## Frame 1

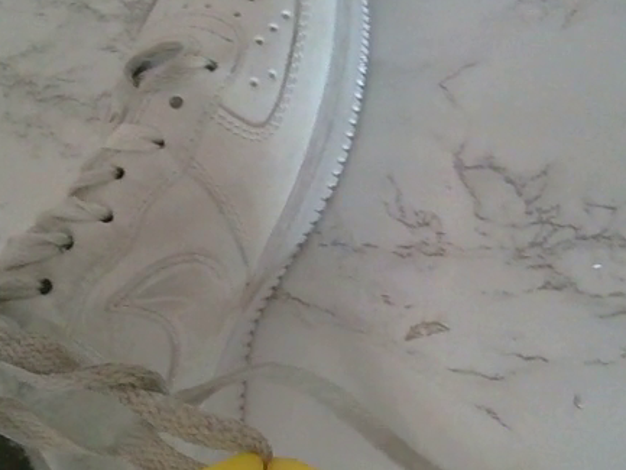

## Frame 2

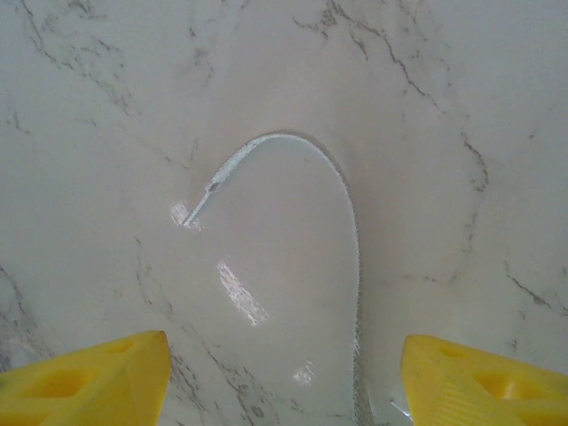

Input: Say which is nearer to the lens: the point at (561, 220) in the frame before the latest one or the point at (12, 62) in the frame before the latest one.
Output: the point at (561, 220) in the frame before the latest one
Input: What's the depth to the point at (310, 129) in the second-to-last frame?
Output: 187 millimeters
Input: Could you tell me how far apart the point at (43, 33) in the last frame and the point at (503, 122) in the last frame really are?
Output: 180 millimeters
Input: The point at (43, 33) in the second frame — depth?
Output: 148 millimeters
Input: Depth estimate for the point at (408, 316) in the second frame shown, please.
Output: 116 millimeters
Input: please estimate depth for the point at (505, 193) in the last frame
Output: 102 millimeters
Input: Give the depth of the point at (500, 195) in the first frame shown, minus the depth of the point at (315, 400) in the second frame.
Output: 62 millimeters
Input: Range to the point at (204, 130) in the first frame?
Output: 164 millimeters
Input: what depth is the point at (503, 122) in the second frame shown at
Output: 99 millimeters
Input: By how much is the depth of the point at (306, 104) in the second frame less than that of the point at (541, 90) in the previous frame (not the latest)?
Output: 78 millimeters
